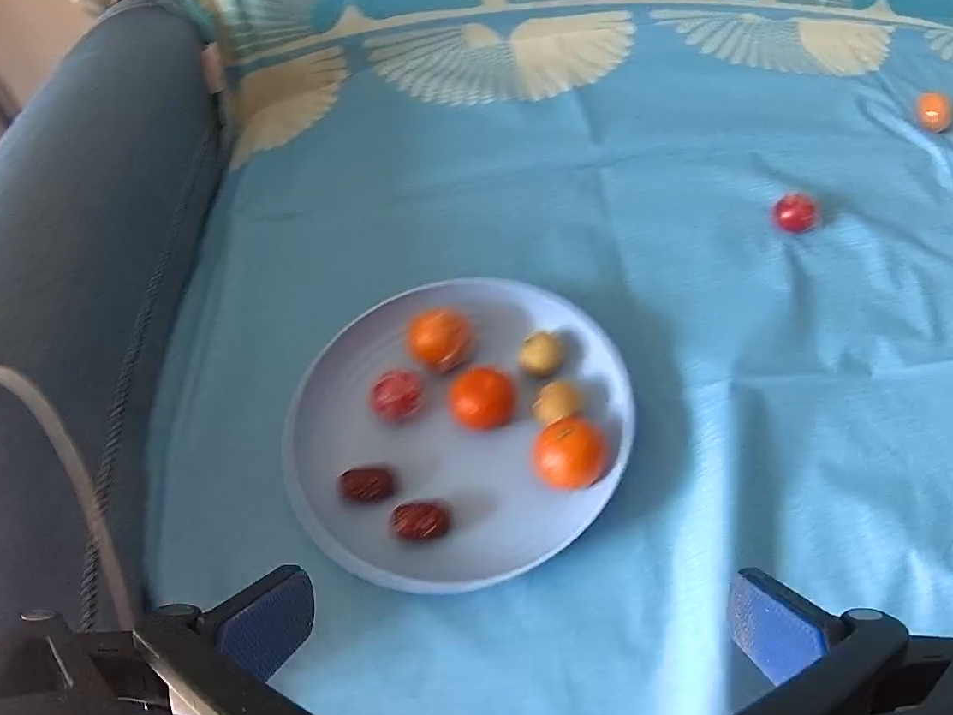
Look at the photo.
1. Excluding the object nearer the left edge of the view, which one remains, the wrinkled dark-red date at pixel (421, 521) or the orange fruit at pixel (568, 451)?
the orange fruit
2. To swap the places of the orange fruit at pixel (568, 451) and the wrinkled dark-red date, which way in the image must the wrinkled dark-red date move, left or right?
right
3. For someone facing the lens head-on, which arm, right or left, could reach the blue cloth at pixel (873, 405) without crossing their body?
left
